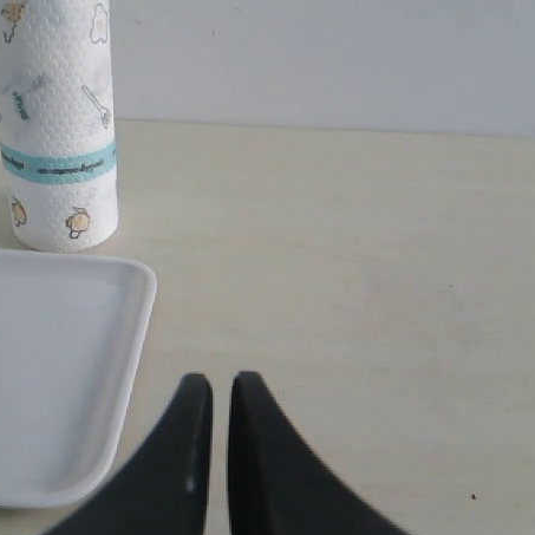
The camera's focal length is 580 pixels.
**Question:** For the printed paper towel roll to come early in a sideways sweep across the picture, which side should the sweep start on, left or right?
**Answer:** Left

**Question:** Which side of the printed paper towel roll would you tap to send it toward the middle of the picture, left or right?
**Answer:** Left

